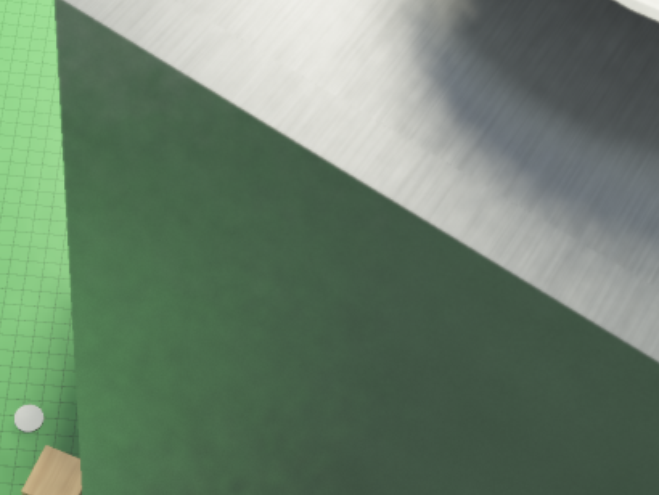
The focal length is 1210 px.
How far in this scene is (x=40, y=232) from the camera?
0.826m

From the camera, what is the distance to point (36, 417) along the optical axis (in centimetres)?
75.9

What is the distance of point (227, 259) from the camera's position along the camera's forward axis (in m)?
0.303

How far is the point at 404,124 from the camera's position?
25.6 centimetres

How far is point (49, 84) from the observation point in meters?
0.888

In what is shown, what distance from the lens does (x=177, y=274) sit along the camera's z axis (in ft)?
1.065

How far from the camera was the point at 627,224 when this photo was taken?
25.2cm

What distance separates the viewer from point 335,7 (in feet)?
0.883
